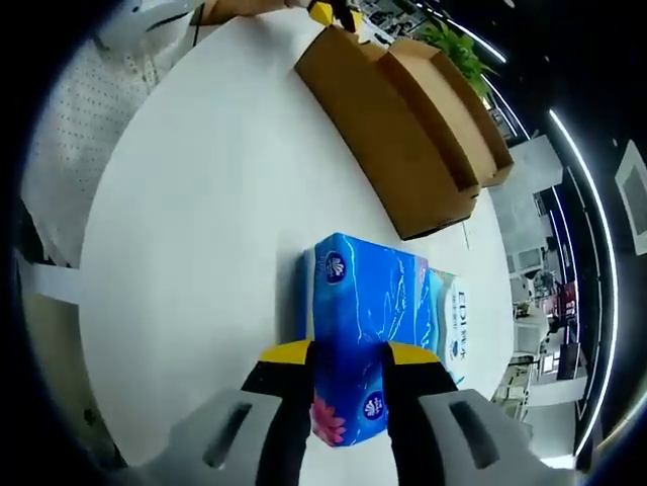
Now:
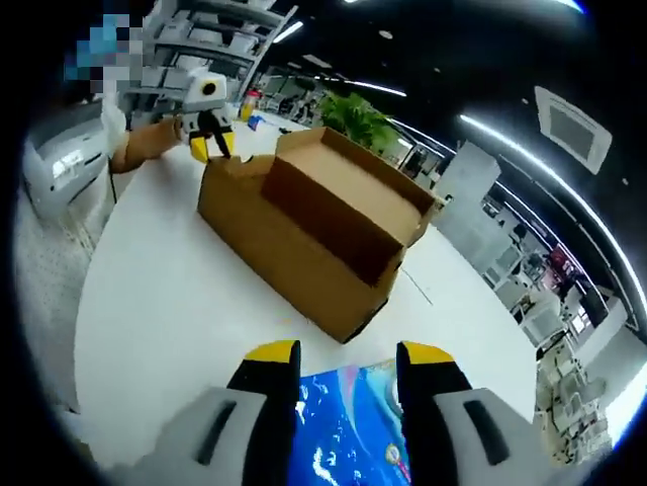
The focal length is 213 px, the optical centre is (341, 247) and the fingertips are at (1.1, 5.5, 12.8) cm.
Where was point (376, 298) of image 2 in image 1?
[460, 207]
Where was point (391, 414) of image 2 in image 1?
[435, 321]
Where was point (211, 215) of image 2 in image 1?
[311, 79]
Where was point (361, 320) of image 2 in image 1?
[432, 224]
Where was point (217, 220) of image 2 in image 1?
[317, 85]
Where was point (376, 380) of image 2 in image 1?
[434, 283]
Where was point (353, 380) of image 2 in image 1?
[423, 272]
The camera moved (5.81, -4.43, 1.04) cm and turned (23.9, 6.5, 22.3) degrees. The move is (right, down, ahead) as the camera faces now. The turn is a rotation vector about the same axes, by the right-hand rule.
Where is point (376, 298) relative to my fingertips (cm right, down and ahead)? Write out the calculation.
Match in image 1: (460, 207)
Lens distortion: too large to triangulate
Depth ≈ 20.0 cm
Right of the camera ≈ 3.4 cm
Down from the camera ≈ 4.9 cm
Offset = (right, down, depth) - fingertips = (3.4, 4.9, 20.0) - (1.1, 5.5, 12.8) = (2.3, -0.6, 7.2) cm
If I closed now, would that point be between the fingertips? no
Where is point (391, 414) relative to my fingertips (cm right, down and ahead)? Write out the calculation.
Match in image 1: (435, 321)
Lens distortion: large, but it mostly cancels out here
Without the rotation = (435, 321) rotated by (-23.9, -6.5, -22.3) degrees = (468, 384)
Shift in x = 468 - 391 = 77 px
Pixels from centre = 468 - 341 = 127 px
Depth = (focal length · move right - pixels from centre · move ahead) / shift = (213 · 5.81 - 127 · 1.04) / 77 = (1237.53 - 132.08) / 77 = 1105.45 / 77 = 14.4 cm
Right of the camera ≈ 4.6 cm
Down from the camera ≈ 15.1 cm
Offset = (right, down, depth) - fingertips = (4.6, 15.1, 14.4) - (1.1, 5.5, 12.8) = (3.5, 9.6, 1.6) cm
If I closed now, would that point be between the fingertips? no
